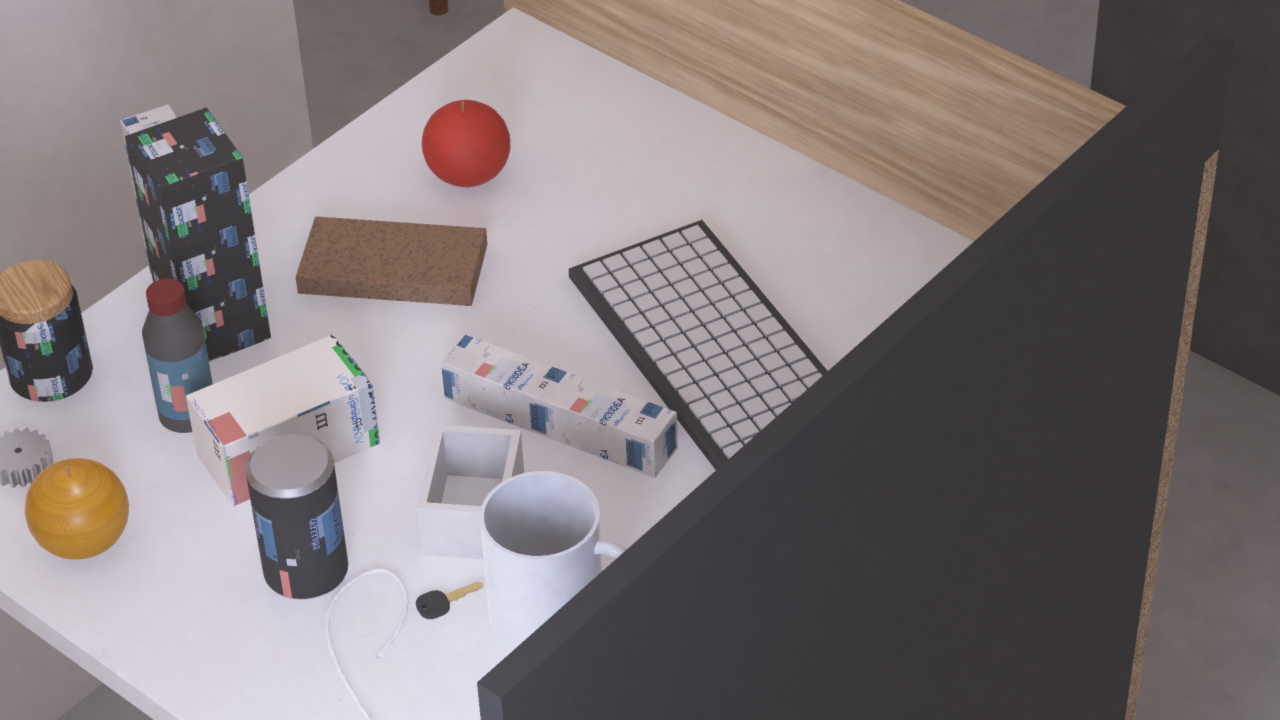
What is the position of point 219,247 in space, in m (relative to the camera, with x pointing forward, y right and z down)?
(2.334, -0.340, -0.091)

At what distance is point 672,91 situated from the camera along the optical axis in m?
2.651

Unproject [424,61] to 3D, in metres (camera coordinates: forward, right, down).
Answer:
(4.136, -0.309, -0.428)

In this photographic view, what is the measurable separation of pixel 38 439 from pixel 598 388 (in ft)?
1.487

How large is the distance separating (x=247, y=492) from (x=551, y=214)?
41.2cm

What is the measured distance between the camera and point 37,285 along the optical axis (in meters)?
2.326

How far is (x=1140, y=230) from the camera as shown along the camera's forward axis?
87.15 inches

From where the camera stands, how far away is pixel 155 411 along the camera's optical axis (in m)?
2.367

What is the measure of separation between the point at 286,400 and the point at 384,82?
1.881 m

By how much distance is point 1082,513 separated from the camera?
7.848ft

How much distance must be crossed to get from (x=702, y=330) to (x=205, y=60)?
0.814m

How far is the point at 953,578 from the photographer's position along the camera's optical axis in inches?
87.89

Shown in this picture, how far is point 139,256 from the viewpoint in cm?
303.0

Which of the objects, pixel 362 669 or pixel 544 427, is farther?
pixel 544 427

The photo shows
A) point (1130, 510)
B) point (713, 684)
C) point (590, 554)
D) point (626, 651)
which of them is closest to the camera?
point (626, 651)

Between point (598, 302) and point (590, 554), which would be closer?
point (590, 554)

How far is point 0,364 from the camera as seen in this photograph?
2.934m
